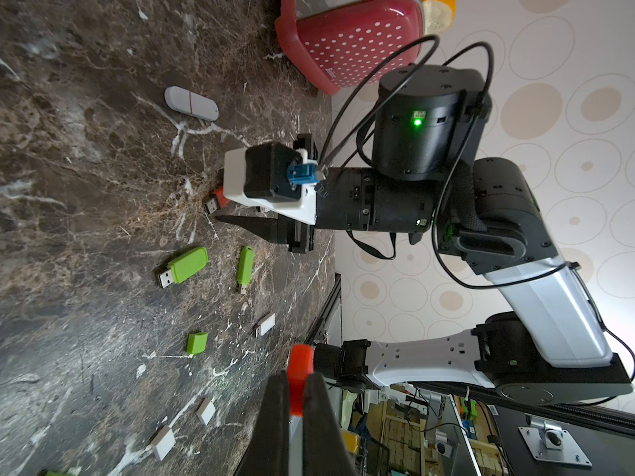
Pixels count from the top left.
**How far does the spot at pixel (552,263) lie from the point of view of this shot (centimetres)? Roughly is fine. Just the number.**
23

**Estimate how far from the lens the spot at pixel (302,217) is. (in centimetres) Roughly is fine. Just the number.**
21

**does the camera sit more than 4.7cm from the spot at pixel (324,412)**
Yes

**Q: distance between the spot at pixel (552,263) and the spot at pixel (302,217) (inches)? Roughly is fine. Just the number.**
8

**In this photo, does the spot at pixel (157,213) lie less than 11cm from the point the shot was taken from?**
No

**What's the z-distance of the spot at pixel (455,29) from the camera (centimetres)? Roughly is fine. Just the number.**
62

